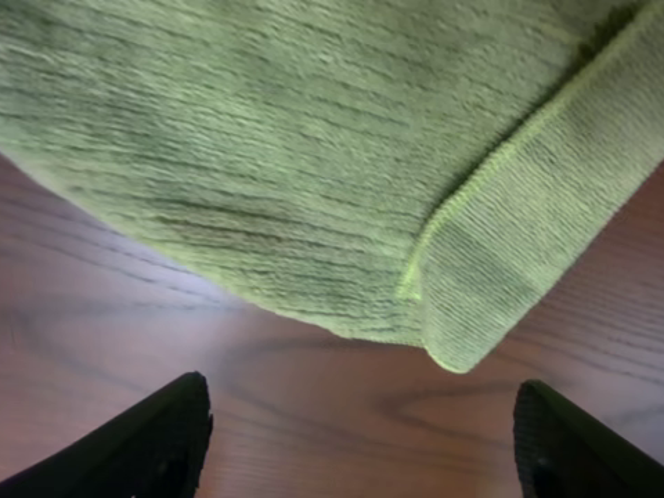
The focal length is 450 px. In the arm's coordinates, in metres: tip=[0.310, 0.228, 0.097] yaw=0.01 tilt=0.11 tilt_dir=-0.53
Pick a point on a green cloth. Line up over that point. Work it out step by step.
Green cloth: at (378, 157)
Going straight down, the gripper lands at: (337, 213)
Offset right in the picture ≈ 0.016 m
Offset up in the picture ≈ 0.024 m
Picture right, in the arm's axes = (cos(yaw), sin(yaw)) = (cos(0.01), sin(0.01)) = (1.000, 0.010)
Picture up, in the arm's axes = (-sin(yaw), cos(yaw)) = (-0.010, 1.000)
Move = offset right × picture right + offset up × picture up = 0.016 × (1.000, 0.010) + 0.024 × (-0.010, 1.000) = (0.016, 0.024) m
Target = tip + move = (0.310, 0.228) + (0.016, 0.024) = (0.326, 0.252) m
Length of the move = √(0.016² + 0.024²) = 0.029 m
Lined up to begin with (within 0.02 m)? 0.029 ≥ 0.02, so no
